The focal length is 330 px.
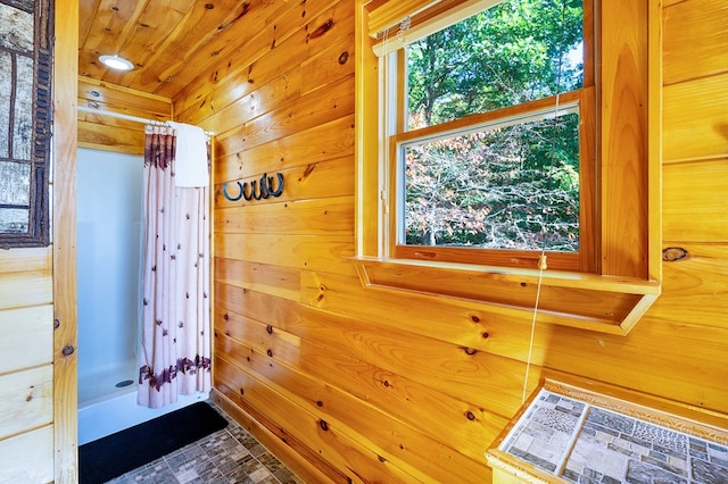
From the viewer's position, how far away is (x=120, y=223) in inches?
102

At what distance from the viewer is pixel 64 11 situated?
97cm

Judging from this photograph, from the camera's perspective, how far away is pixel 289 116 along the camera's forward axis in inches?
64.8

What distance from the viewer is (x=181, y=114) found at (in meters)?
2.68

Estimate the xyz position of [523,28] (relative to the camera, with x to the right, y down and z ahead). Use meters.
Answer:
(0.46, -0.61, 0.95)

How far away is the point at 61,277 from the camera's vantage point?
3.18 feet

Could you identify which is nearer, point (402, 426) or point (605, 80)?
point (605, 80)

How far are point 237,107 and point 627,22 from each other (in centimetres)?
193

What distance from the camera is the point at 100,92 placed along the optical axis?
2465 mm

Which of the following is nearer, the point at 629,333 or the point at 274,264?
the point at 629,333

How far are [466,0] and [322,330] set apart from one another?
4.33 ft

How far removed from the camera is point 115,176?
2.54 meters

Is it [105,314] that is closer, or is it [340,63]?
[340,63]

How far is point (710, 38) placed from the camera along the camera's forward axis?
65cm

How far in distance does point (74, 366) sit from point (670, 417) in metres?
1.52

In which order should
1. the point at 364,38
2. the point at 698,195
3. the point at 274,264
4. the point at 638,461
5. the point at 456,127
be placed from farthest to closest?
the point at 274,264 > the point at 364,38 > the point at 456,127 > the point at 698,195 > the point at 638,461

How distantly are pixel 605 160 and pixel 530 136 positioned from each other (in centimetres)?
23

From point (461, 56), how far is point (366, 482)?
5.31 ft

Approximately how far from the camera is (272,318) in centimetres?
177

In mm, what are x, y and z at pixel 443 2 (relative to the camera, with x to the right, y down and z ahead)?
(253, -766, 1060)

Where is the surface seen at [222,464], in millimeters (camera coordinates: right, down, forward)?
(-718, 1128, 1680)

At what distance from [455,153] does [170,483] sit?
1.92 meters

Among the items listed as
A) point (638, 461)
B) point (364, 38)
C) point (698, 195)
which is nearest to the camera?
point (638, 461)
